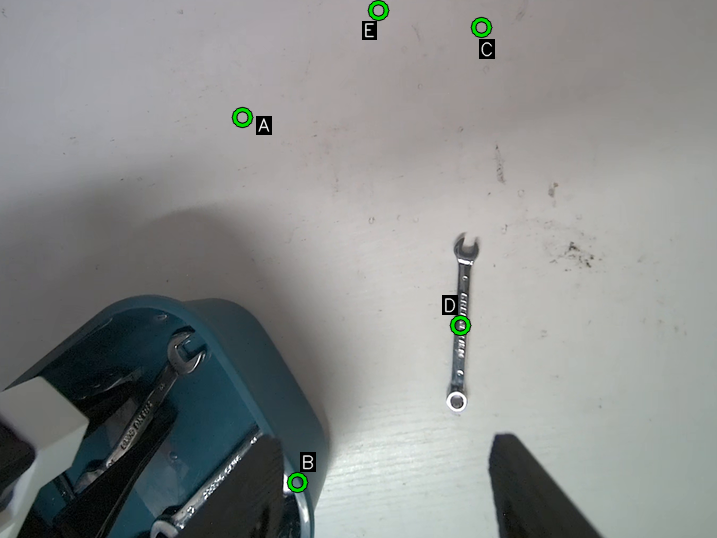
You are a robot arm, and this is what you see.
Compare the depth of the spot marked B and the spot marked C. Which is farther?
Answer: spot marked C
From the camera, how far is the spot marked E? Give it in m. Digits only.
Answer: 0.216
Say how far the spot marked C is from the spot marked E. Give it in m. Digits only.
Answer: 0.065
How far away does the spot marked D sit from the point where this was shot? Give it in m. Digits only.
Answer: 0.217
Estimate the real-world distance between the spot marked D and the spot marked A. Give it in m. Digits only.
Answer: 0.192
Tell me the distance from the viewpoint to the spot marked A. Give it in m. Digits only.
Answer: 0.242
